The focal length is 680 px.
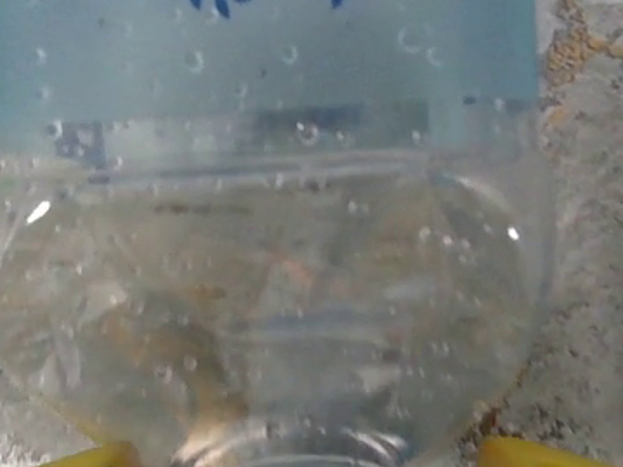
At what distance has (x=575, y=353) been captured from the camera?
0.106 m

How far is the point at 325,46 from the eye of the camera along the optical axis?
0.052m

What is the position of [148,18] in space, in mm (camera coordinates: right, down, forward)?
(-13, -17, 53)

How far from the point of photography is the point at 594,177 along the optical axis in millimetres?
104

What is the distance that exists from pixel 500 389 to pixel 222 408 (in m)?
0.049

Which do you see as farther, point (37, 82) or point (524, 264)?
point (524, 264)

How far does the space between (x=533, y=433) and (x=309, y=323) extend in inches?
2.37

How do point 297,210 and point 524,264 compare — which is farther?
point 524,264

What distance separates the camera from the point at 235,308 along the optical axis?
0.063 meters

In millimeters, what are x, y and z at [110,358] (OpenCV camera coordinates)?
(-20, 12, 67)

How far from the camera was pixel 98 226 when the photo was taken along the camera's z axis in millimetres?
58

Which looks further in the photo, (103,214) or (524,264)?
(524,264)

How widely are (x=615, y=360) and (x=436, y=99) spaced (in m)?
0.070

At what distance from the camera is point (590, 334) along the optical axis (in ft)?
0.346

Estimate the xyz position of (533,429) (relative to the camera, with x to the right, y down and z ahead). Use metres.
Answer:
(0.035, 0.031, 0.107)

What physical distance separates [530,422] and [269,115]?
0.077m

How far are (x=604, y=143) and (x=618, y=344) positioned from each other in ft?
0.102

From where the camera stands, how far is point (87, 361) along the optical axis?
2.67 inches

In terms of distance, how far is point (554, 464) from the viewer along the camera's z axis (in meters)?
0.083

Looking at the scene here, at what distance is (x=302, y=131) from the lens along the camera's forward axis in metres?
0.053

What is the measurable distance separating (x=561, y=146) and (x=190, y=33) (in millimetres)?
70
